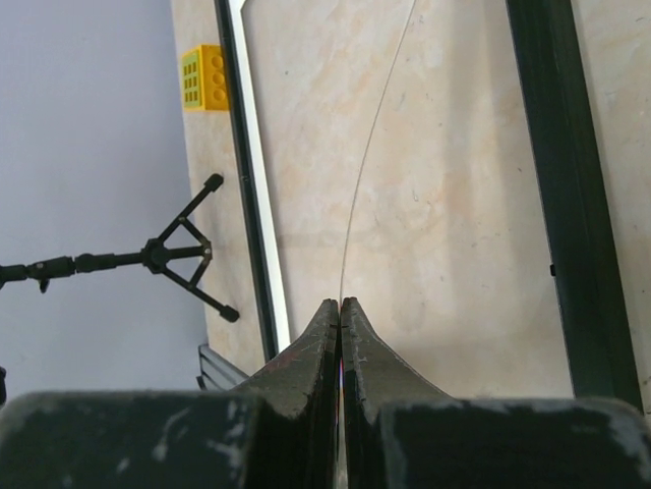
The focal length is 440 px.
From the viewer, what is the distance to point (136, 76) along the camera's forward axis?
71.3cm

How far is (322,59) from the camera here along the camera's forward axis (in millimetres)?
304

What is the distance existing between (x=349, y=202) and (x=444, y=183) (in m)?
0.090

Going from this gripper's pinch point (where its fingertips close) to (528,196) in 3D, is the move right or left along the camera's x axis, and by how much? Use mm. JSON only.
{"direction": "right", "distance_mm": 76}

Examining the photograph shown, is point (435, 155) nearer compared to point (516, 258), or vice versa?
point (516, 258)

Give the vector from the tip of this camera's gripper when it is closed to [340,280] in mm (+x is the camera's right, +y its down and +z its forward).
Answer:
(5, 4, 165)

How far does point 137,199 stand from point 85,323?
0.662ft

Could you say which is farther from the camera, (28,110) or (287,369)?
(28,110)

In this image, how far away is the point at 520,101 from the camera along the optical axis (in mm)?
171

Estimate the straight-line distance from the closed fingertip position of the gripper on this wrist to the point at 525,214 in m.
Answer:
0.087

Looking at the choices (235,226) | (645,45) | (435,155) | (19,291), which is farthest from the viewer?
(19,291)

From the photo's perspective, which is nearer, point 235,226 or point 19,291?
point 235,226

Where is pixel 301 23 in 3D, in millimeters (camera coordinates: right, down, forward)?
(-17, -162, 325)

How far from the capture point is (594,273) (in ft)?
0.467

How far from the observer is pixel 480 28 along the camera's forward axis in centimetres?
18.4

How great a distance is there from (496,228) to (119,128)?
26.33 inches

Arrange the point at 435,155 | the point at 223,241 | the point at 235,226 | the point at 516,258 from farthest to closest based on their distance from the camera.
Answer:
the point at 223,241 → the point at 235,226 → the point at 435,155 → the point at 516,258

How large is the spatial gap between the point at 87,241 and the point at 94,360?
0.581 ft

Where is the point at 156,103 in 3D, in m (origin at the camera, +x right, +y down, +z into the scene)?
(-0.272, -0.227, 0.726)

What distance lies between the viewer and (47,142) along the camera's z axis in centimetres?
65.7

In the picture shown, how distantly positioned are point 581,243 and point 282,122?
27.8 cm

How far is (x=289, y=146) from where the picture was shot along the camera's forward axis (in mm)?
367

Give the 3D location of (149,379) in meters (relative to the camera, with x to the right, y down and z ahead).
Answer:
(-0.278, 0.213, 0.710)

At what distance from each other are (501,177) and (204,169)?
0.491 metres

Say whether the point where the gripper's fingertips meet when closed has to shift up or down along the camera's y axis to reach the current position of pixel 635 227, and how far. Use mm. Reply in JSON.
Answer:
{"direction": "up", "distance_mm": 27}

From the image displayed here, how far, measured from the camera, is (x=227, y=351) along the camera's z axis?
0.606m

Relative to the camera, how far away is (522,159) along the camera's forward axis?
6.83 inches
